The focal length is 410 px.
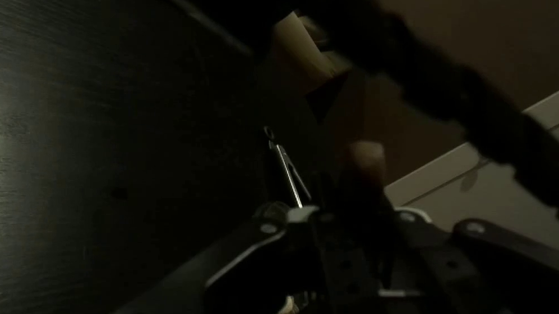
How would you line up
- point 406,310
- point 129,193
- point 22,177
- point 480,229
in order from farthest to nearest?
point 129,193, point 22,177, point 480,229, point 406,310

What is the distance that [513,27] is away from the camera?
187.7 centimetres

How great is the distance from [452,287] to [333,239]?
1.30 inches

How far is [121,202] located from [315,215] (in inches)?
8.64

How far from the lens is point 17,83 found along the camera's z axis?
0.29m

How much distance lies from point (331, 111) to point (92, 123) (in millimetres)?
2107

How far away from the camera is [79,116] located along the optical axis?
318 mm

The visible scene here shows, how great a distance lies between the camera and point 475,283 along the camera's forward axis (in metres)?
0.09

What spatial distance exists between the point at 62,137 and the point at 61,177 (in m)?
0.04

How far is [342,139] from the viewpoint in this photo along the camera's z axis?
232.4cm

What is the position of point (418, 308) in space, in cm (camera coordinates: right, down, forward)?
(3.1, 3.4, 9.4)

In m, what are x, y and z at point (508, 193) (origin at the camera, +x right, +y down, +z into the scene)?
(0.984, 0.157, 1.808)

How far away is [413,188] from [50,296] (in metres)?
1.96

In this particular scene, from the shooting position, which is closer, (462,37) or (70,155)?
(70,155)

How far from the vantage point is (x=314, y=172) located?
0.63 metres

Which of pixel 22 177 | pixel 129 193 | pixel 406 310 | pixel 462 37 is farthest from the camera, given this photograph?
pixel 462 37

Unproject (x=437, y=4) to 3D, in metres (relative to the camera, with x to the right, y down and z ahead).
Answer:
(0.774, -0.750, 2.053)

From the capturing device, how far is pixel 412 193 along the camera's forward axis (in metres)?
2.03

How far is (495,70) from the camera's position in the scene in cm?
190.5

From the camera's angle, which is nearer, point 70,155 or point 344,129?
point 70,155

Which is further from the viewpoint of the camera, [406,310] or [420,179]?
[420,179]

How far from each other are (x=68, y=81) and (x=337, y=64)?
63.80 inches

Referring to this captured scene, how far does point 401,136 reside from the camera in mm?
2145
